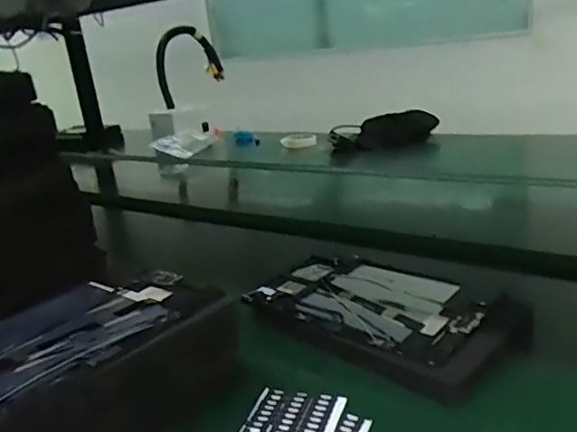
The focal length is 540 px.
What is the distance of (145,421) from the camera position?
403 millimetres

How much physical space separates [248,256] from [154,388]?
1.611 metres

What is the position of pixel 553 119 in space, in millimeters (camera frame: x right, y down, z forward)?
(1229, -447, 2517)

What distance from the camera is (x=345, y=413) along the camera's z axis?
1.393 feet

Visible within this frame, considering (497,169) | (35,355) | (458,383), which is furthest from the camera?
(497,169)

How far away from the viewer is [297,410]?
433 mm

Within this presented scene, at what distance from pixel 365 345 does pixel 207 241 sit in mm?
1463

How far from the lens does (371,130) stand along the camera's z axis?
1359 millimetres

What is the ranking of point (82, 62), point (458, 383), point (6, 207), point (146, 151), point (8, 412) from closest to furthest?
point (8, 412)
point (458, 383)
point (6, 207)
point (82, 62)
point (146, 151)

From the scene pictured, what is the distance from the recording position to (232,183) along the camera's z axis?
1893 mm

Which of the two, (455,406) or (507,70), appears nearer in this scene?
(455,406)

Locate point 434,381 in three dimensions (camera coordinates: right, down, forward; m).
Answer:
(0.120, 0.136, 0.445)

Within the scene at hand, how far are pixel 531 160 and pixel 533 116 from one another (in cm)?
121.5

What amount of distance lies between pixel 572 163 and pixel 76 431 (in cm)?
141.9

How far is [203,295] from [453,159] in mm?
1156

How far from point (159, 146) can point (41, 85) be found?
371mm

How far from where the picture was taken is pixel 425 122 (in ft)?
4.549

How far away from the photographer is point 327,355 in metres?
0.504

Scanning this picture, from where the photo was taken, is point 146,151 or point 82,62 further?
point 146,151

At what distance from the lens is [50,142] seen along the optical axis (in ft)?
1.790

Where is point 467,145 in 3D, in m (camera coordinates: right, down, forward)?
(0.473, -0.188, 1.436)

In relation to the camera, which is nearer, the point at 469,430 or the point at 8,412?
the point at 8,412

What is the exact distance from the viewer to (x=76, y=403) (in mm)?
357
